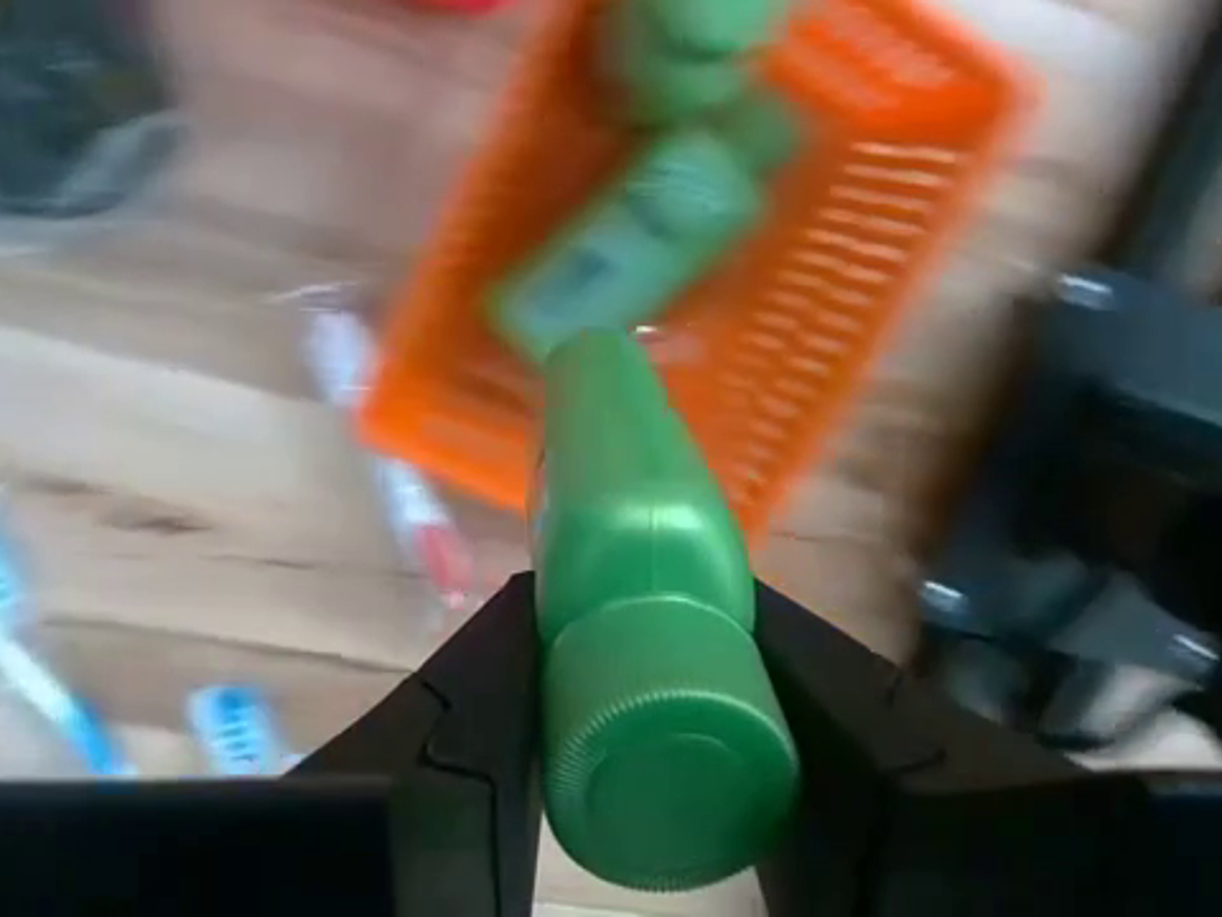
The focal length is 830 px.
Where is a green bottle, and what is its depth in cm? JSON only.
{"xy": [673, 760], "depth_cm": 6.9}
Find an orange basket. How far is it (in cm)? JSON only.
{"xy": [905, 90], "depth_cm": 22.5}
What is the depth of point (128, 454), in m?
0.26
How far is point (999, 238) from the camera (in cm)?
26.6
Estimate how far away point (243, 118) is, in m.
0.23
